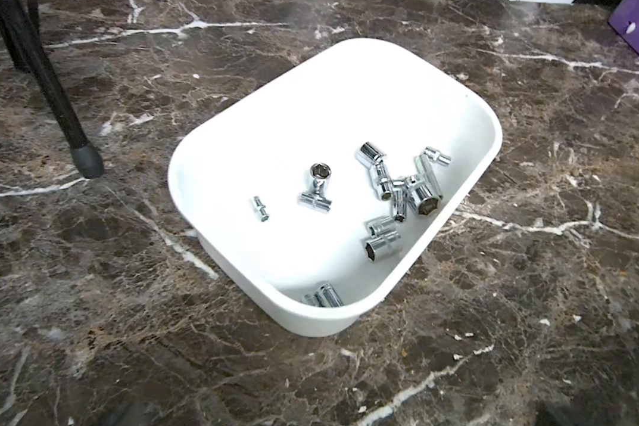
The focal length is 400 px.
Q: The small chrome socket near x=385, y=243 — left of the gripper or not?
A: nope
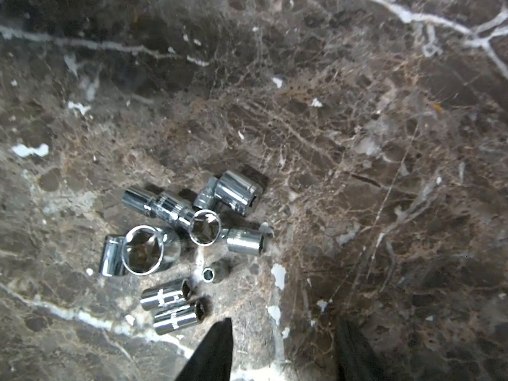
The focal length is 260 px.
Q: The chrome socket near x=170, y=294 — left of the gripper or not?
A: yep
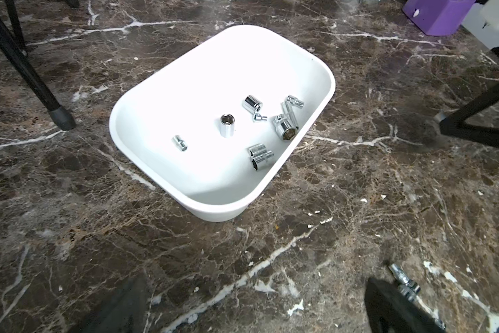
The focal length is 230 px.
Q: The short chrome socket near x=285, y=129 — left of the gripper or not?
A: nope
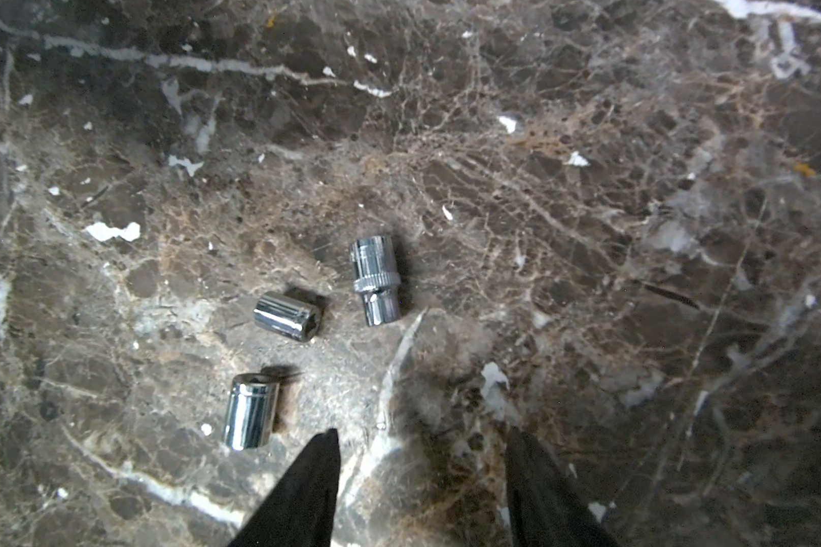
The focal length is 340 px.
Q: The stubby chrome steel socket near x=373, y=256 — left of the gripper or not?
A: yep
